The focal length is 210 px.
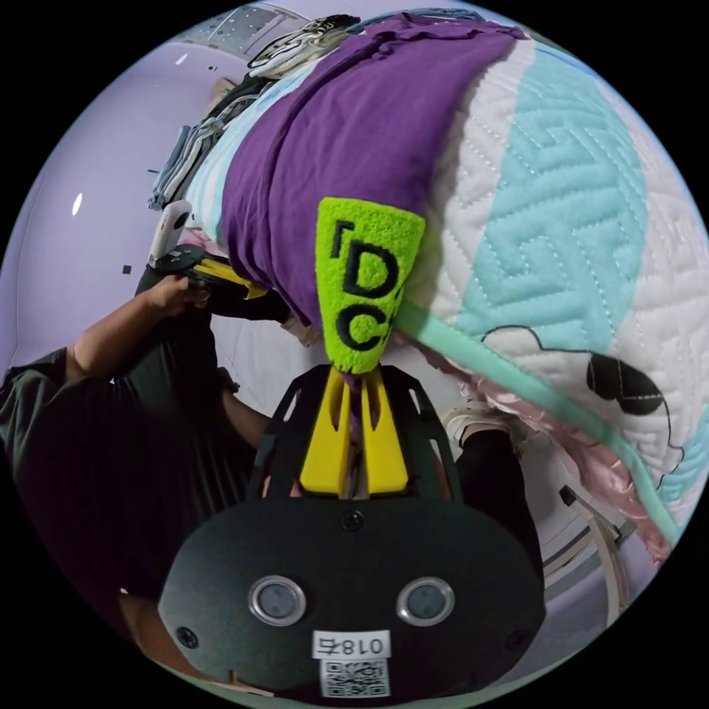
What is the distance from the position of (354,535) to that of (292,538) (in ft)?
0.052

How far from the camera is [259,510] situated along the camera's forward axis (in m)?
0.045

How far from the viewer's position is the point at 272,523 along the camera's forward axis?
42mm

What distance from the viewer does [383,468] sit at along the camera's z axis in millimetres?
64

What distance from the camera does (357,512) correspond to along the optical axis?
0.046 meters

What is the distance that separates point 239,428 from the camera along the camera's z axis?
293mm

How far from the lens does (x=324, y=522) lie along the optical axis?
0.043 m

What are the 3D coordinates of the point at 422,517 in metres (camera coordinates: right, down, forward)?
(0.018, 0.041, 0.044)

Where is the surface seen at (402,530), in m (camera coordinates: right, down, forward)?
(0.012, 0.043, 0.041)

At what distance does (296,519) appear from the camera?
44 mm

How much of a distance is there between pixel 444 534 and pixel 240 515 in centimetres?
5.5

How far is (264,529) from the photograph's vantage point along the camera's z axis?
40 mm

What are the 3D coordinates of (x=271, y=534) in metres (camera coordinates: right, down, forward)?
(-0.021, 0.044, 0.039)

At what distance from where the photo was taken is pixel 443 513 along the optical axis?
0.144 ft
